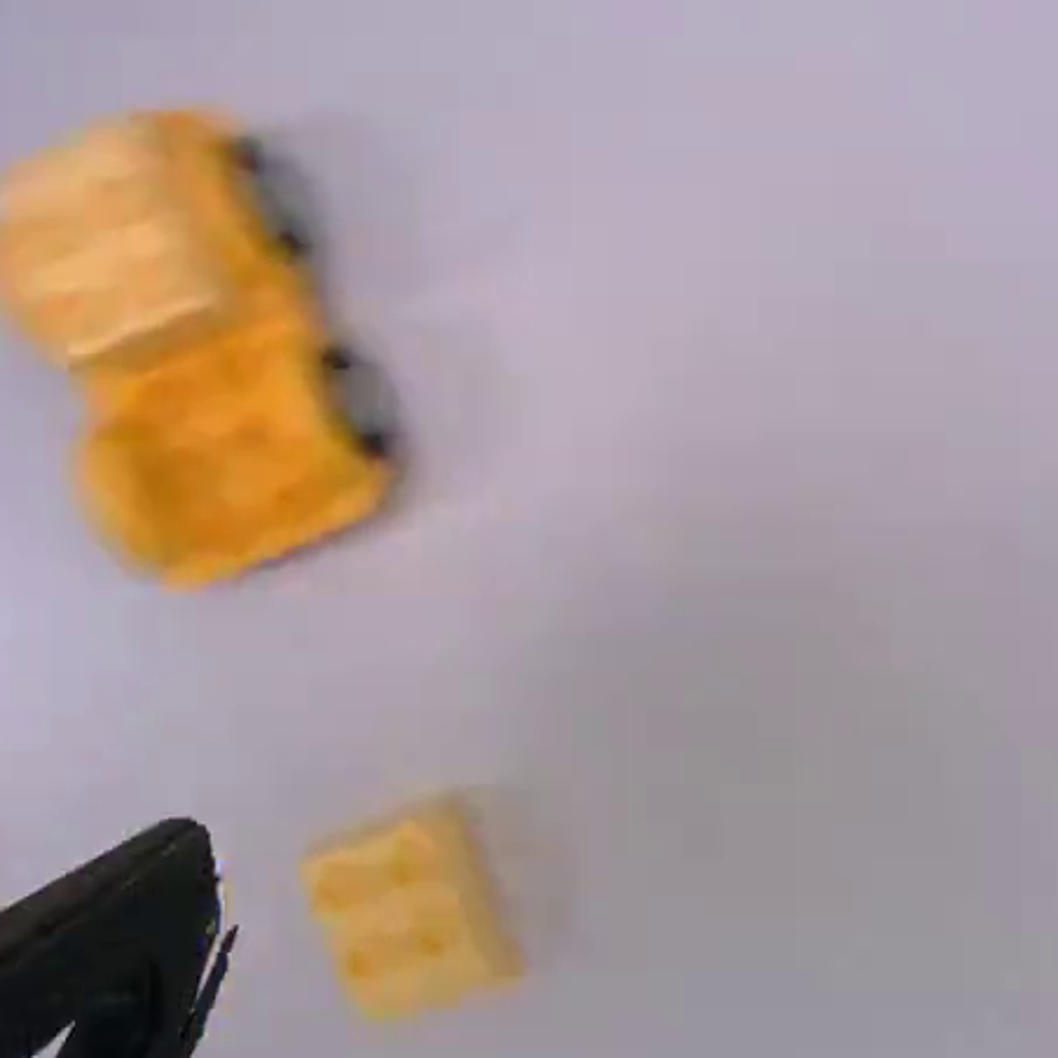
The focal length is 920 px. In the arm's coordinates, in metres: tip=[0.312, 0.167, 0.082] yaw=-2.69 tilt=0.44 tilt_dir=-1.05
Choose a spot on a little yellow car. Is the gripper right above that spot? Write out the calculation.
Little yellow car: pixel (143, 246)
Where the gripper would land: (673, 675)
Error right in the image ≈ -0.100 m
Error up in the image ≈ 0.091 m
Image right, in the arm's axes = (cos(yaw), sin(yaw)) = (cos(-2.69), sin(-2.69)) = (-0.900, -0.436)
Image up, in the arm's axes = (-sin(yaw), cos(yaw)) = (0.436, -0.900)
Move = error right × image right + error up × image up = -0.100 × (-0.900, -0.436) + 0.091 × (0.436, -0.900) = (0.130, -0.038) m
Target = tip + move = (0.312, 0.167) + (0.130, -0.038) = (0.442, 0.129) m
Distance to move = √(0.130² + (-0.038)²) = 0.135 m
Lined up (within 0.02 m)? 0.135 ≥ 0.02, so no
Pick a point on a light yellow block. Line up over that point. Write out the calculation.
Light yellow block: pixel (399, 895)
Where the gripper would land: (673, 675)
Error right in the image ≈ -0.060 m
Error up in the image ≈ -0.044 m
Image right, in the arm's axes = (cos(yaw), sin(yaw)) = (cos(-2.69), sin(-2.69)) = (-0.900, -0.436)
Image up, in the arm's axes = (-sin(yaw), cos(yaw)) = (0.436, -0.900)
Move = error right × image right + error up × image up = -0.060 × (-0.900, -0.436) + (-0.044) × (0.436, -0.900) = (0.035, 0.066) m
Target = tip + move = (0.312, 0.167) + (0.035, 0.066) = (0.347, 0.233) m
Distance to move = √(0.035² + 0.066²) = 0.075 m
Lined up to begin with (within 0.02 m)? 0.075 ≥ 0.02, so no
